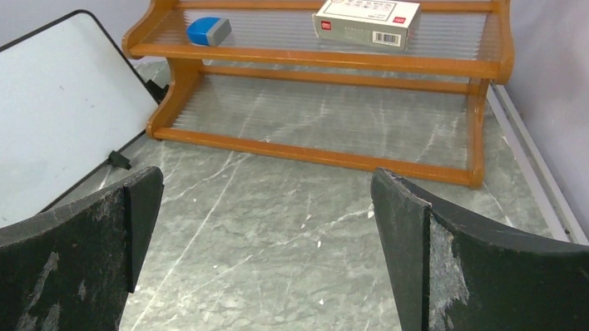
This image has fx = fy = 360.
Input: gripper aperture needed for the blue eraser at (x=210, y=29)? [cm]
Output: About 5.9 centimetres
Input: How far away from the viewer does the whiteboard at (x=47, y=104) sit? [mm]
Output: About 558 millimetres
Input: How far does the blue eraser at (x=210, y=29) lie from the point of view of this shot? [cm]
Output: About 48.2 centimetres
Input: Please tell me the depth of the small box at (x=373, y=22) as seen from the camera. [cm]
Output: About 41.0 centimetres
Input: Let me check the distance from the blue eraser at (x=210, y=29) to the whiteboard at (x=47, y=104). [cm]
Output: About 29.7 centimetres
